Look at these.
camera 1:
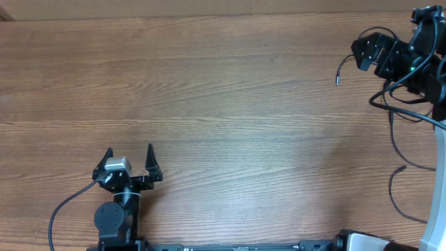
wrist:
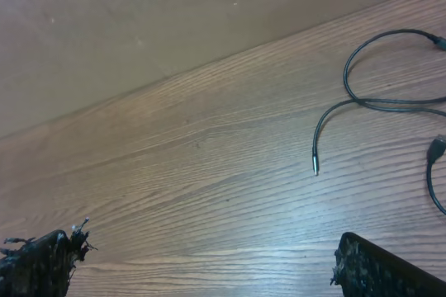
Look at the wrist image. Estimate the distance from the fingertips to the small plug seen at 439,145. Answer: About 16.4 inches
